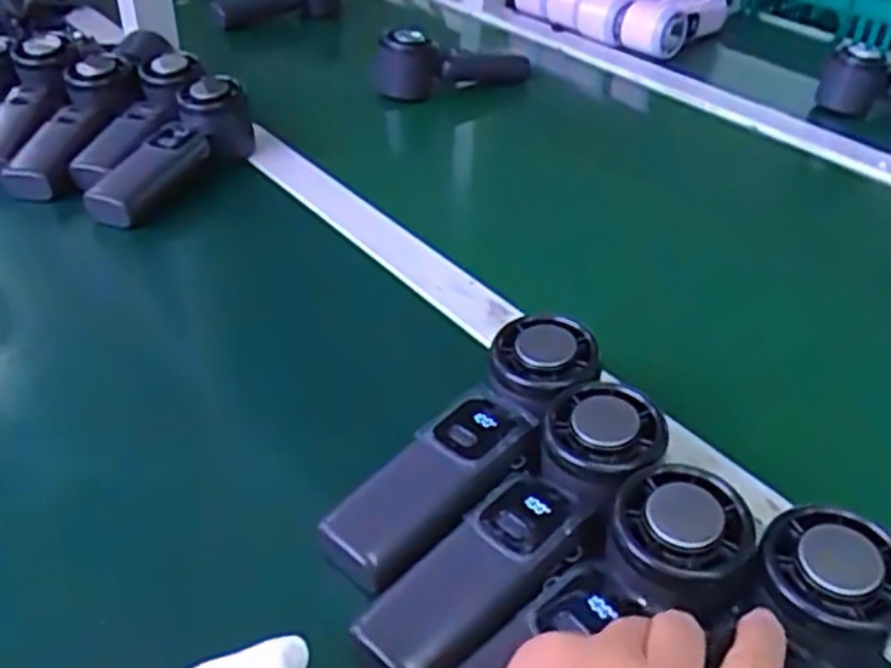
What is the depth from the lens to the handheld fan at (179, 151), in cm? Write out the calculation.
Edges: (84, 203), (248, 104)
True size across the line of sight ≈ 14.8 cm
Apparent size = sqrt((248 - 84)^2 + (203 - 104)^2) = 192 px
Focal length ≈ 810 px
Depth = focal length * true size / apparent size = 810 * 14.8 / 192 = 62.4 cm
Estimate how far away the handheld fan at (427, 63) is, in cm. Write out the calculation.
Edges: (374, 64), (530, 64)
True size across the line of sight ≈ 16.0 cm
Apparent size = 530 - 374 = 156 px
Depth = focal length * true size / apparent size = 810 * 16.0 / 156 = 83.1 cm
